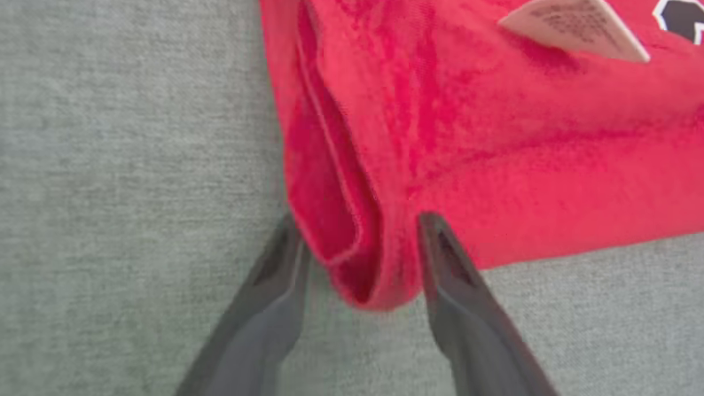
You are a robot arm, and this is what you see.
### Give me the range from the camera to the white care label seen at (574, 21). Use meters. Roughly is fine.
Around 0.11 meters.

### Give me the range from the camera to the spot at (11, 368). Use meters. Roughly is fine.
Around 0.10 meters.

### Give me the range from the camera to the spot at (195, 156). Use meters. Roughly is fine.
Around 0.11 meters.

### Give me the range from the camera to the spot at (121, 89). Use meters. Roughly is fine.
Around 0.11 meters.

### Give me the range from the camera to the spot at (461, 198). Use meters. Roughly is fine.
Around 0.13 meters.

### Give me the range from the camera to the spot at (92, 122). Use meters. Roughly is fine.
Around 0.11 meters.

